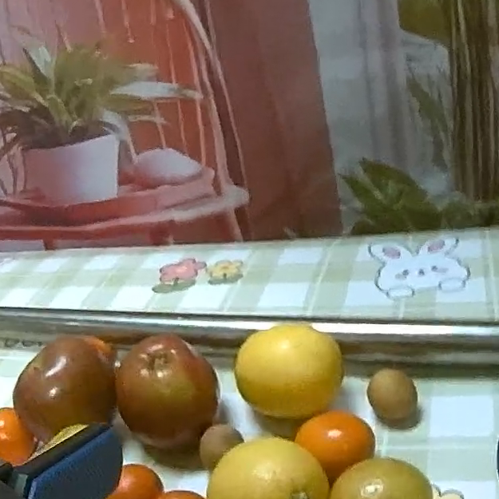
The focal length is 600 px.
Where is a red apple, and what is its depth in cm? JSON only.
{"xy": [166, 386], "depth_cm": 30.6}
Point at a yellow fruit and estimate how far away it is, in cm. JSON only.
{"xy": [267, 490], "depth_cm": 23.8}
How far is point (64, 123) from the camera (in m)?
0.675
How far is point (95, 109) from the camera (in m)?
0.663
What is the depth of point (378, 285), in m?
0.440
